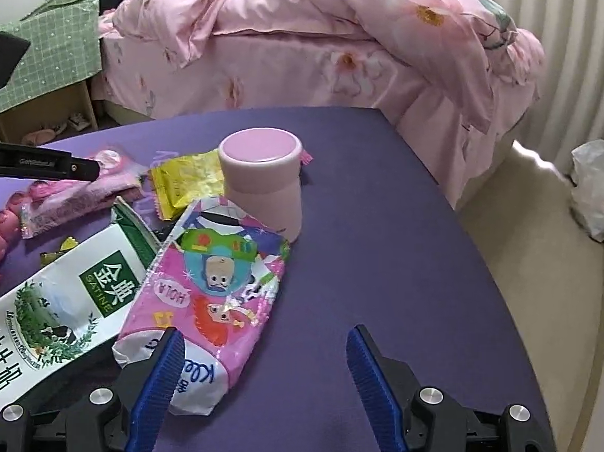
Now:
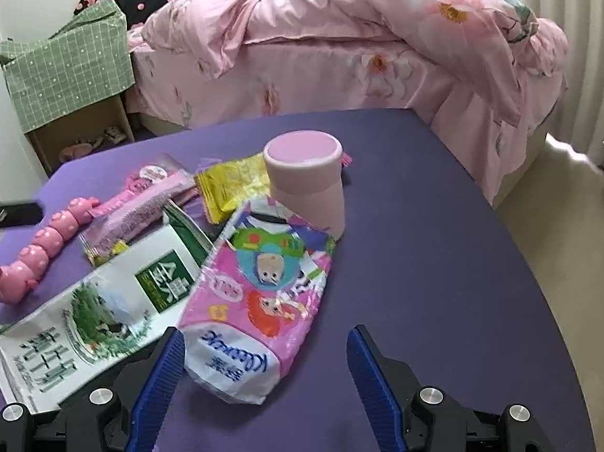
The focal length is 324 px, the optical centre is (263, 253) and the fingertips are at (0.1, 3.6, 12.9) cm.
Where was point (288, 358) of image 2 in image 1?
[236, 368]
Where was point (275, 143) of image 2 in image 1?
[231, 140]
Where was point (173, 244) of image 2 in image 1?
[120, 244]
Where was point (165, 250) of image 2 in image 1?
[110, 250]
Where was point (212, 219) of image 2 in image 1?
[163, 216]
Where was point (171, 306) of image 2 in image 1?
[117, 310]
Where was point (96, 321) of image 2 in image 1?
[41, 323]
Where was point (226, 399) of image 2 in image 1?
[171, 411]
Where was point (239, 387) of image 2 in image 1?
[185, 398]
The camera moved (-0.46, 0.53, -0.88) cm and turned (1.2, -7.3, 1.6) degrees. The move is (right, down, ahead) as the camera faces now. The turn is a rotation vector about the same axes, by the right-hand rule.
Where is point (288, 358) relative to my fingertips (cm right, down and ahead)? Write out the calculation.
Same point in image 1: (236, 368)
Lens distortion: small
With the camera's turn undone = (236, 368) rotated by (-1.2, 7.3, -1.6) degrees = (281, 376)
Parallax in y = 376 - 358 = 18 px
Pixels from centre = 376 - 253 = 123 px
Depth = (focal length * move down - pixels from centre * move ahead) / parallax = (324 * 0.53 - 123 * (-0.88)) / 18 = (171.72 - (-108.24)) / 18 = 279.96 / 18 = 15.6 cm
Right of the camera ≈ 1.2 cm
Down from the camera ≈ 5.3 cm
From the fingertips = (right, down, depth) - fingertips = (1.2, 5.3, 15.6) - (0.1, 3.6, 12.9) = (1.1, 1.7, 2.7) cm
Between the fingers? no
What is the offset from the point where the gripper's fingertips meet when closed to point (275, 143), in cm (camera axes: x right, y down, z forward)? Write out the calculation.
Same point in image 1: (231, 140)
Lens distortion: small
With the camera's turn undone = (231, 140) rotated by (-1.2, 7.3, -1.6) degrees = (269, 148)
Parallax in x = 269 - 275 = -6 px, too small to triangulate
Depth ≈ 20.0 cm
Right of the camera ≈ 0.7 cm
Down from the camera ≈ -7.0 cm
From the fingertips = (right, down, depth) - fingertips = (0.7, -7.0, 20.0) - (0.1, 3.6, 12.9) = (0.6, -10.6, 7.1) cm
Between the fingers? no
